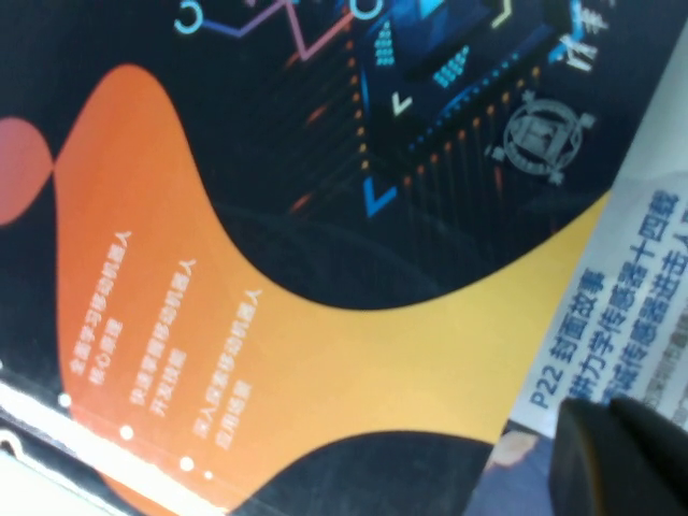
Query: Not the pixel distance, the real one: how far is the point at 176,449 from the point at 195,190? In millimetres, please. No need to be exact.
Result: About 60mm, straight-line.
Query: I need to know which is nearer the camera, the point at 176,449 or the point at 638,435.
Result: The point at 638,435 is the nearer one.
Query: What distance is the point at 195,190 from the camera at? In millimetres, please. No need to be exact.
Result: The point at 195,190 sits about 144mm away.
Query: From the camera, how far is the point at 356,467? In millimetres, please. No need to be exact.
Result: I'd estimate 141mm.
Query: Looking at this photo, is the point at 77,40 farther from the camera than the point at 536,133? Write 1 for yes and 0 for no.
Result: 1
